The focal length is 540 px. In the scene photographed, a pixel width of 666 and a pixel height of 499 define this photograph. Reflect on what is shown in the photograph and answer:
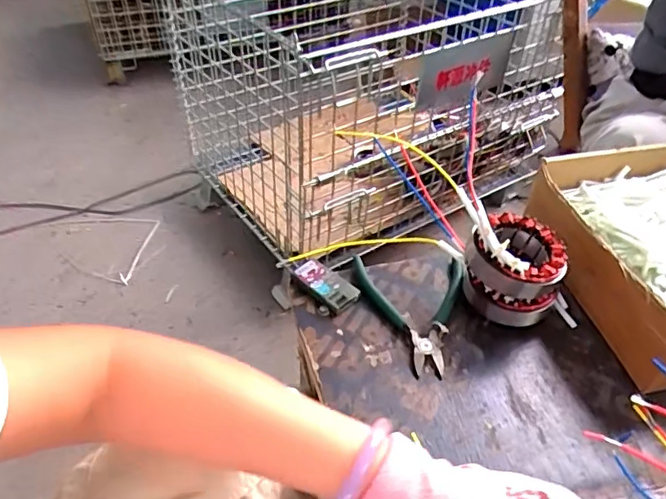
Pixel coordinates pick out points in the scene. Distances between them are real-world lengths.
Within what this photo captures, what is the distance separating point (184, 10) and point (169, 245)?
0.598 m

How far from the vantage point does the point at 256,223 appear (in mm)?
1295

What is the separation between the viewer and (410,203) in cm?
126.9

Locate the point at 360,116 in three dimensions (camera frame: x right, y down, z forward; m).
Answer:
(0.051, -0.248, 1.005)

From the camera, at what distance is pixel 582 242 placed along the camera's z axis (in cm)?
49.5

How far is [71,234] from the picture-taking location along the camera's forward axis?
1.476 meters

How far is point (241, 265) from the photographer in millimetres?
1352

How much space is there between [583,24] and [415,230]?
0.553 metres

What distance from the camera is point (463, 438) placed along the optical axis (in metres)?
0.439

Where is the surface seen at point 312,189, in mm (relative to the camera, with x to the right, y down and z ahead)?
(-40, -115, 1036)

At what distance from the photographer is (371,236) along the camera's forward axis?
1257 millimetres

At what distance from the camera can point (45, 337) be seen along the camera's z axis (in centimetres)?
31.7

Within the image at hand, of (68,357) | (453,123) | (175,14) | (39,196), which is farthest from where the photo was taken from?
(39,196)

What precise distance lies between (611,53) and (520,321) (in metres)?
0.792

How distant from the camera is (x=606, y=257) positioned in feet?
1.574

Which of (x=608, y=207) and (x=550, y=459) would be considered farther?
(x=608, y=207)

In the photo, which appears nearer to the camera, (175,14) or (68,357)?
(68,357)

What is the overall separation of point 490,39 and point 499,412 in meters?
0.799

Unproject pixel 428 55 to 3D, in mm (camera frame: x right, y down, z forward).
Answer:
(177, -362, 1005)

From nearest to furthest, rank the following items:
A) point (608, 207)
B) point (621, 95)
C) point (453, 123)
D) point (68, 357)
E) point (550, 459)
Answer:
1. point (68, 357)
2. point (550, 459)
3. point (608, 207)
4. point (621, 95)
5. point (453, 123)

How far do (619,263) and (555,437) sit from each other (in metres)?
0.160

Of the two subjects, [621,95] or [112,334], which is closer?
[112,334]

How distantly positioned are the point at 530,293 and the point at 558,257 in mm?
44
